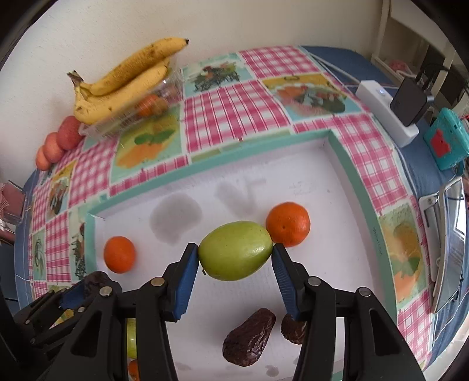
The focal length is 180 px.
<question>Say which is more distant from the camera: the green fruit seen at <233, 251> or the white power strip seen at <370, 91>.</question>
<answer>the white power strip</answer>
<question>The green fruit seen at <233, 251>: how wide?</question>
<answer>4.7cm</answer>
